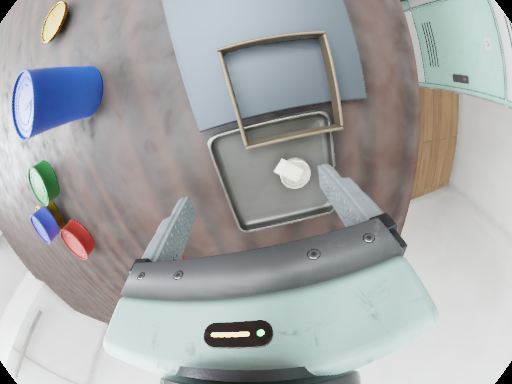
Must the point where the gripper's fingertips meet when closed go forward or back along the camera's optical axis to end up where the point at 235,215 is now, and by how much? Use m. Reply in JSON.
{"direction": "forward", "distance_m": 0.036}

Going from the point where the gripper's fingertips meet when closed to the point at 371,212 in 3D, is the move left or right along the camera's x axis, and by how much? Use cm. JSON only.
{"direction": "right", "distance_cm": 6.0}

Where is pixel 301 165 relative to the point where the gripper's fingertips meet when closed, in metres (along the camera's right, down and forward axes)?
(0.043, -0.023, 0.009)

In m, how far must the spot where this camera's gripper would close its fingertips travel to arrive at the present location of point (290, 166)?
0.04

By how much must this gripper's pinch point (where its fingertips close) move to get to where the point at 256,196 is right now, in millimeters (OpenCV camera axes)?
(2, 5, 38)

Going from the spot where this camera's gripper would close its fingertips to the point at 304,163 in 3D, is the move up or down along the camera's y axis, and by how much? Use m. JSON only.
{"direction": "up", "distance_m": 0.024}

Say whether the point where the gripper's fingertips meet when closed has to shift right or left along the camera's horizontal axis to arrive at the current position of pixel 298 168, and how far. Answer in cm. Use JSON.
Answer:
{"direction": "right", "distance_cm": 4.0}

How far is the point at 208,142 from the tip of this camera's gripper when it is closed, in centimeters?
5.7

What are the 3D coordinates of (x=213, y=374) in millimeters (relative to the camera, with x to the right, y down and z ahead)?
(-9, 40, 26)

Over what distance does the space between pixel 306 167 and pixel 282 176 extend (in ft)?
0.08

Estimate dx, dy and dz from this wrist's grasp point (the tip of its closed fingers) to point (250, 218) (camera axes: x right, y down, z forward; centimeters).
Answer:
(-0.4, 3.0, 5.2)

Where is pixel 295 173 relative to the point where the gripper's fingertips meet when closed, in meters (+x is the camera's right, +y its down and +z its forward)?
(0.037, -0.016, 0.010)

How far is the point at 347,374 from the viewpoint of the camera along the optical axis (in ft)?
0.08

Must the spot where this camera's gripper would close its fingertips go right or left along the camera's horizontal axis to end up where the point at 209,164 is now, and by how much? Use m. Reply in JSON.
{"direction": "left", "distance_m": 0.044}

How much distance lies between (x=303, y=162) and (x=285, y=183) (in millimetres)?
25

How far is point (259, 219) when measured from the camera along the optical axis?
0.21 metres

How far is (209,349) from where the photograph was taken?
0.114ft

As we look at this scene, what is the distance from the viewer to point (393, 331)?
26 mm

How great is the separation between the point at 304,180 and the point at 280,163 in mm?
30

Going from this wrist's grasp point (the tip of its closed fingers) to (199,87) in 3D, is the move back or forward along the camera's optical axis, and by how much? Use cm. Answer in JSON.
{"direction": "back", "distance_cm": 2.0}
